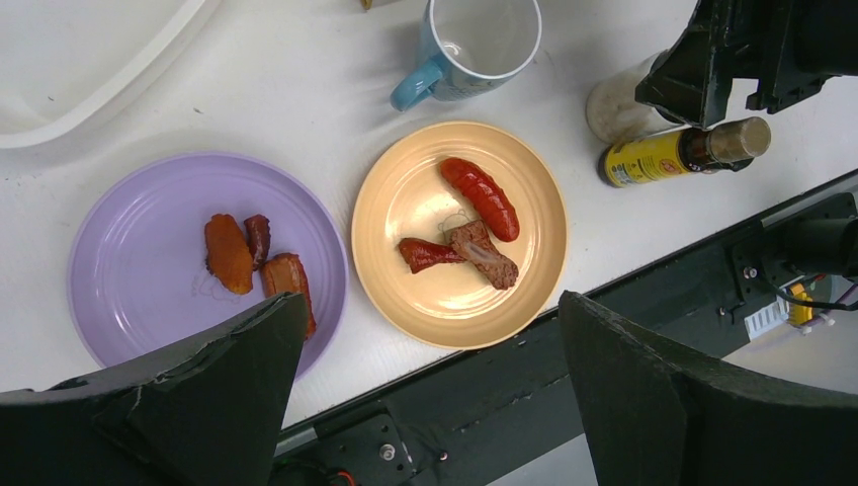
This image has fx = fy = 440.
**In the camera image, which one lacks the other on its left side: the yellow-labelled bottle at 689,151 or the blue mug at 481,34?**
the blue mug

**If this photo were turned upside down, which would then appear lower in it: the yellow-labelled bottle at 689,151 or the blue mug at 481,34?**
the blue mug

**Numbering them 1 and 2 from the right in this photo, which gets number 1, the red sausage at 462,174 or the yellow-labelled bottle at 689,151?**
the yellow-labelled bottle

**Which side should I shove the purple plate at 147,298 from, left or right, so it slides out of the frame across the closer side edge?**
right

